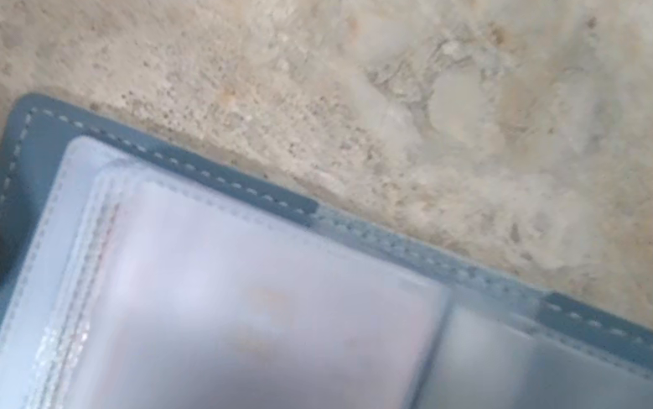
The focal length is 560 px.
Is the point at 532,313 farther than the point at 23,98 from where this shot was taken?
Yes

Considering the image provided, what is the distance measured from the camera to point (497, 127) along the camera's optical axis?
118 mm

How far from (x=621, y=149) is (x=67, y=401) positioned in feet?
0.378

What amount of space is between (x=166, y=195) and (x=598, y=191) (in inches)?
3.30

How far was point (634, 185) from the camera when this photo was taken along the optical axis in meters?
0.125

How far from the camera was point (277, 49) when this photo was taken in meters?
0.107

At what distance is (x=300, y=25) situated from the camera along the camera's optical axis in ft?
0.354

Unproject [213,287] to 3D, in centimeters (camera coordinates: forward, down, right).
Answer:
(10.2, 1.5, -2.2)

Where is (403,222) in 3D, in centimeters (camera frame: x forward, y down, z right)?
(11.5, 0.4, 1.3)

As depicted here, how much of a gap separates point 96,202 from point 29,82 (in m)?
0.025

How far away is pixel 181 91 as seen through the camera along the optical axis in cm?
10.3

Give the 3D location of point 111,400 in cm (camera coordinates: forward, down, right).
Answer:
(9.8, 3.4, -4.0)

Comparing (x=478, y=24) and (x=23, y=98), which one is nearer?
(x=23, y=98)

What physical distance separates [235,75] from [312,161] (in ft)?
0.070

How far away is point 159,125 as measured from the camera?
10.2 cm

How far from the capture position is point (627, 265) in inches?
4.95

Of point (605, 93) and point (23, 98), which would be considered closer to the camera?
point (23, 98)

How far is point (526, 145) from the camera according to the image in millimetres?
120

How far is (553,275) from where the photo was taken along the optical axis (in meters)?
0.122

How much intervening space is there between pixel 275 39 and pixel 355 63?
1.6cm

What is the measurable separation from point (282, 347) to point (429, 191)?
4.0 centimetres
